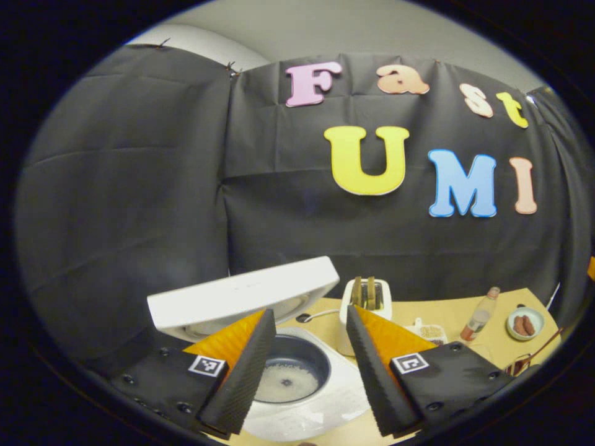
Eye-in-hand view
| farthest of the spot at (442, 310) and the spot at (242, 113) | The spot at (242, 113) |
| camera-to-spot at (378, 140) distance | 69.5 cm |
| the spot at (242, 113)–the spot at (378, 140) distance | 66.4 cm |
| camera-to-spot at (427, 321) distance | 49.2 cm |
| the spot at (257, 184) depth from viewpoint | 84.8 cm |
